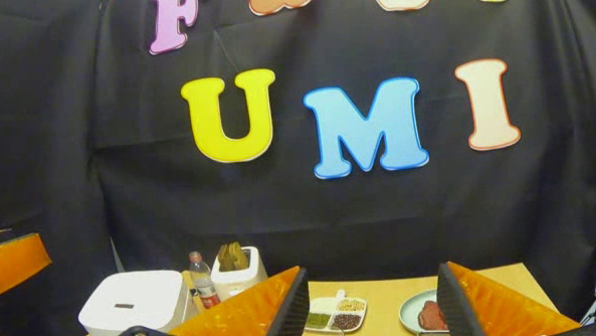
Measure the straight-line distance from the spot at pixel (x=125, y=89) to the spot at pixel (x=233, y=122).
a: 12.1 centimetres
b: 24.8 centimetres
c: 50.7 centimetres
c

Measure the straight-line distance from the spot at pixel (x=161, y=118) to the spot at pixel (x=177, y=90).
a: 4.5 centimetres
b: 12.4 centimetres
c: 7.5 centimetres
b

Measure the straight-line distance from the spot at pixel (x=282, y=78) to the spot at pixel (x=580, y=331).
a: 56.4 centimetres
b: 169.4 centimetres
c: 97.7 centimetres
c

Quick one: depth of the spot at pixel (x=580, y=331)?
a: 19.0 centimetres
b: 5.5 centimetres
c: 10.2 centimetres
b

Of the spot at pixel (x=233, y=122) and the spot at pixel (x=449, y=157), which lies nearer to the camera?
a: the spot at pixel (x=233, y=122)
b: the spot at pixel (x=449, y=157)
b

